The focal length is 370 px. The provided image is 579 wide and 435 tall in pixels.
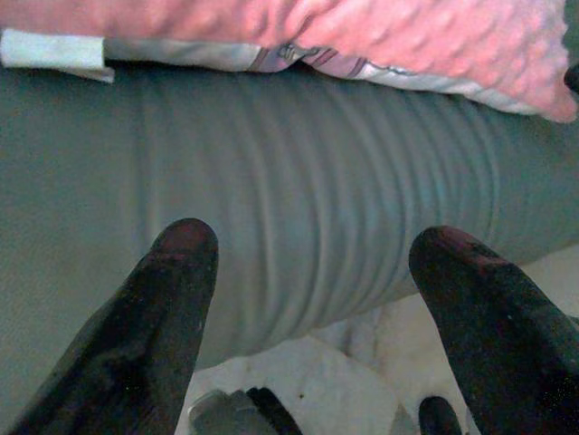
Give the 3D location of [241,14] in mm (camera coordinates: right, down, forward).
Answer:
(-32, -114, 202)

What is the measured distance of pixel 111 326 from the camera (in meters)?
0.060

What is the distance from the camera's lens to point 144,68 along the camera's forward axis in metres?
0.230

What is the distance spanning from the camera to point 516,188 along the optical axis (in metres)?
0.294

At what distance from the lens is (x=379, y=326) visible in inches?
27.58

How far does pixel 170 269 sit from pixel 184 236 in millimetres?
18

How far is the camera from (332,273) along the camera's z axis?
23.5cm

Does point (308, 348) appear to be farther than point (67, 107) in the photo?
Yes

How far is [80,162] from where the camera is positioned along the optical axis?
0.593ft

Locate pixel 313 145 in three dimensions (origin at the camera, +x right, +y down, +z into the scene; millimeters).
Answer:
(10, -48, 238)

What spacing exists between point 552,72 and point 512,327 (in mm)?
309

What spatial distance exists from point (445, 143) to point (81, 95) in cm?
24.2

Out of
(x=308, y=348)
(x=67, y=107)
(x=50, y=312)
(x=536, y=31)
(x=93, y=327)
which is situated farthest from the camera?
(x=308, y=348)

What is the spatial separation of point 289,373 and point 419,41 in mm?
548

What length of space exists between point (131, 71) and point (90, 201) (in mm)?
97

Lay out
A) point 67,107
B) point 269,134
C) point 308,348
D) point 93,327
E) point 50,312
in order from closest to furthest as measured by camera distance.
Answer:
point 93,327
point 50,312
point 67,107
point 269,134
point 308,348

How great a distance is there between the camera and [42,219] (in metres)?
0.165

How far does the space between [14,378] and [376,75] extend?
0.893 feet

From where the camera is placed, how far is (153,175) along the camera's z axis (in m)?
0.193

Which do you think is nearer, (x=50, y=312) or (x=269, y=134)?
(x=50, y=312)

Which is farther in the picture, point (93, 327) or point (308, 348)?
point (308, 348)

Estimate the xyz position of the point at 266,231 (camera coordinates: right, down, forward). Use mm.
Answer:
(-18, 7, 209)

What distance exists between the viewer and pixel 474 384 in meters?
0.075
